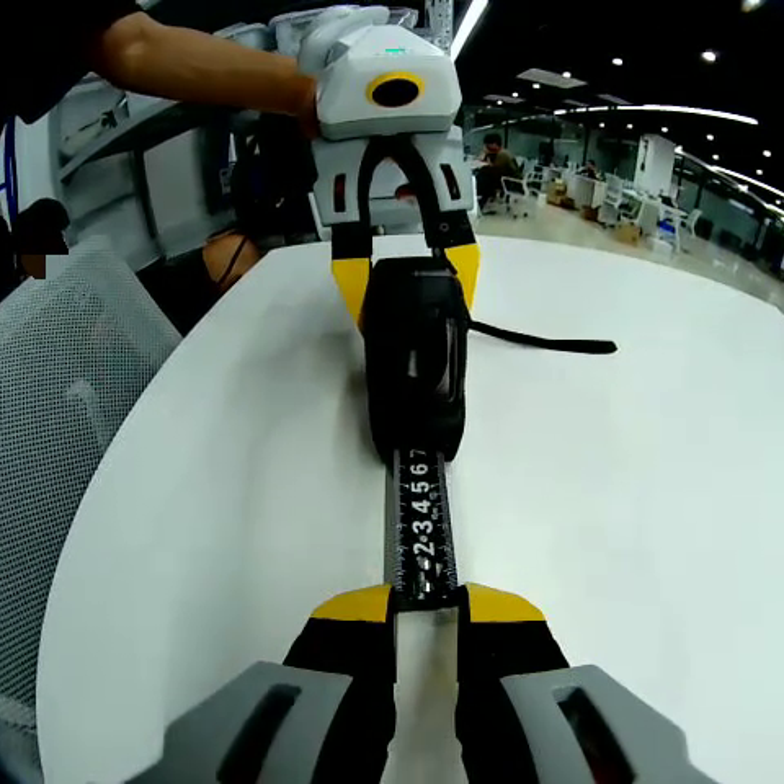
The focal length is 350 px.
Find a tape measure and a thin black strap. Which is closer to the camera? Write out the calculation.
Tape measure: pixel (422, 538), depth ≈ 13.1 cm
Thin black strap: pixel (579, 347), depth ≈ 26.1 cm
Depths: 13.1 < 26.1
Closer: tape measure
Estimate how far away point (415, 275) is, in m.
0.138
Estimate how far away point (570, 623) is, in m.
0.121
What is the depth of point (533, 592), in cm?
13.3
